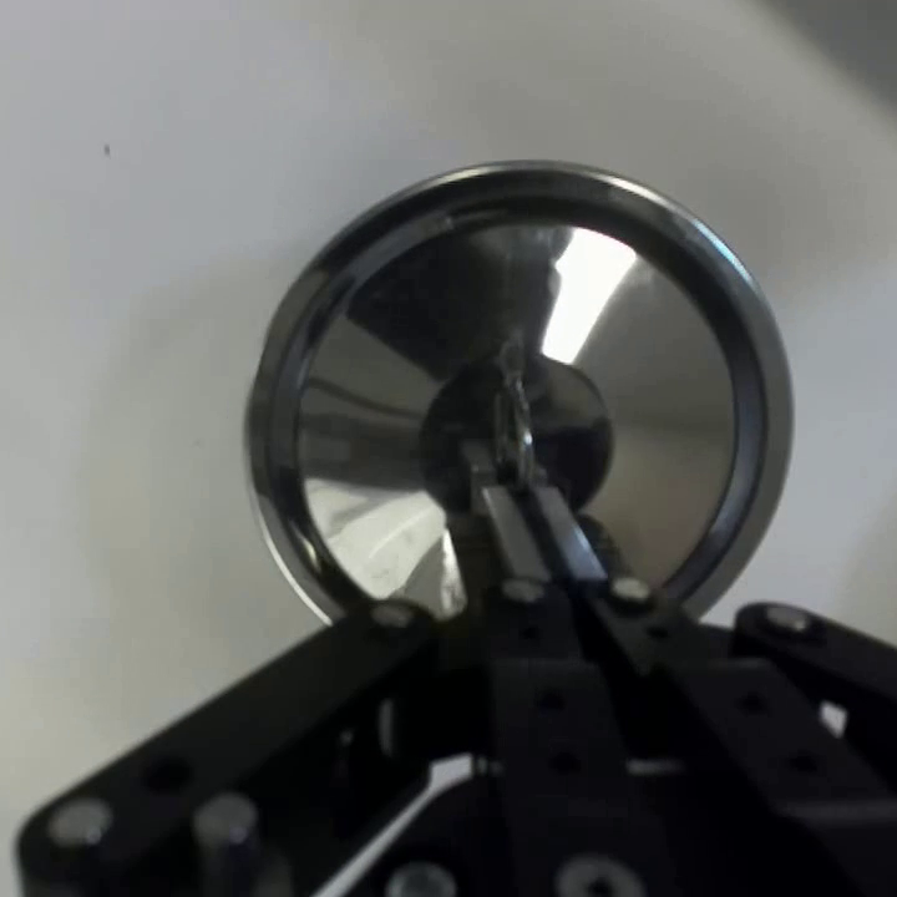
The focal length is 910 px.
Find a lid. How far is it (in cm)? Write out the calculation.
Location: (540, 257)
Endpoints: (252, 393), (789, 384)
Apparent size = √((789 - 252)² + (393 - 384)²) = 537 px
Actual size ≈ 10.7 cm
Depth = focal length × actual size / apparent size = 910 × 10.7 / 537 = 18.1 cm
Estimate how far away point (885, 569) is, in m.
0.216
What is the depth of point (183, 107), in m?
0.188
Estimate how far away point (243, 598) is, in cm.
21.7
